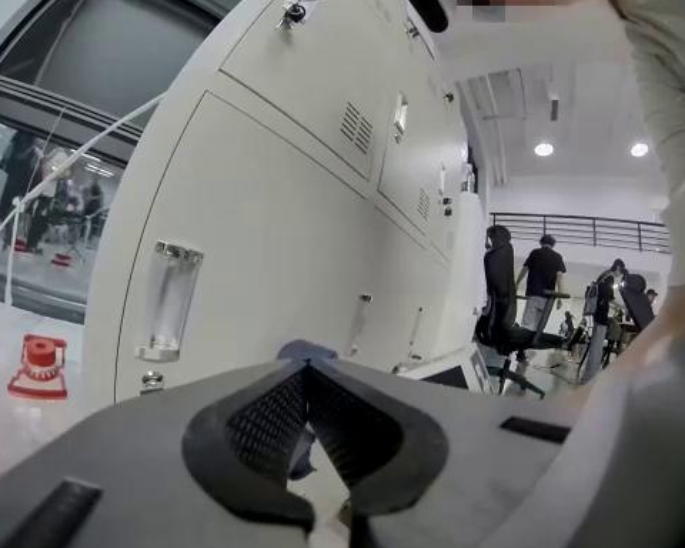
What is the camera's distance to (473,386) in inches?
5.45

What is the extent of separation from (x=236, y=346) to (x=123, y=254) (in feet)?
0.46

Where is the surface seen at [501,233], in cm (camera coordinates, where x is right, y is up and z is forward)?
(119.6, 27.1, 145.0)

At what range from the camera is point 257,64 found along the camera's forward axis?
16.1 centimetres

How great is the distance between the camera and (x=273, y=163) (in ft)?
0.67

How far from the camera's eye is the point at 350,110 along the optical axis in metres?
0.28

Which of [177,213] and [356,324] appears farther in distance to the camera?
[356,324]

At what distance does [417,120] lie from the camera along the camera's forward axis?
0.47 m

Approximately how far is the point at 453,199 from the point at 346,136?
62.0 centimetres

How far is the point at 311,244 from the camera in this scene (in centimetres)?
26.5

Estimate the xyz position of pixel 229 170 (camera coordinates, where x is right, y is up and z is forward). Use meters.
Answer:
(-0.106, 0.098, 0.170)

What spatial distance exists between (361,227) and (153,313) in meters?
0.29

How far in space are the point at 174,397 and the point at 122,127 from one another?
37.81 inches

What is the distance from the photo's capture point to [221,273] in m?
0.18

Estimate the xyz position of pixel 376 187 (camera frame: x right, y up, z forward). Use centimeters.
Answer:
(6.1, 14.7, 35.4)

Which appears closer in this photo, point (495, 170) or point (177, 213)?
point (177, 213)

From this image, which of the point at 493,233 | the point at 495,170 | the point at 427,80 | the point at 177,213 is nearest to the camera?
the point at 177,213

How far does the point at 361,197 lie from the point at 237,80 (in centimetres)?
23.5

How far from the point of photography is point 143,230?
126mm

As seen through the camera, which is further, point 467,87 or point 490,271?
point 467,87

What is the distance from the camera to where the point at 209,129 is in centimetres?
14.6

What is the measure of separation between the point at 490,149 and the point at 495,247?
4.91 meters

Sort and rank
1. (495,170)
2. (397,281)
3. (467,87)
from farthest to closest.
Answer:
1. (495,170)
2. (467,87)
3. (397,281)
